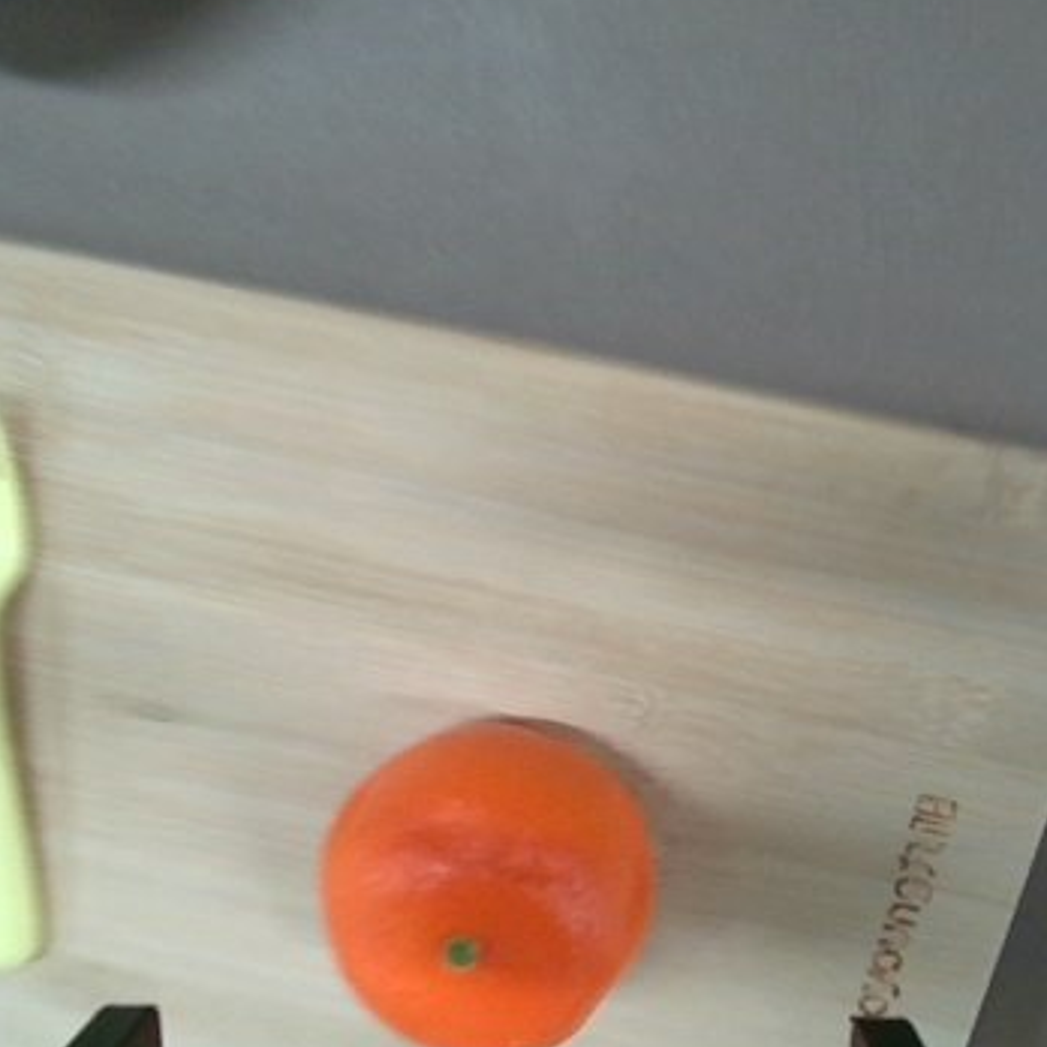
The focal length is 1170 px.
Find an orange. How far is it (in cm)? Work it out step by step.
Location: (488, 886)
Endpoints: (380, 1021), (588, 755)
Span in pixels = sqrt((588 - 380)^2 + (1021 - 755)^2) = 338 px
True span: about 7.5 cm
Distance = focal length * true span / span in pixels = 1170 * 7.5 / 338 = 26.0 cm
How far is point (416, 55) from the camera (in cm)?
25.9
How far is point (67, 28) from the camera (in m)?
0.263
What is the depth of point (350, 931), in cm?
25.2
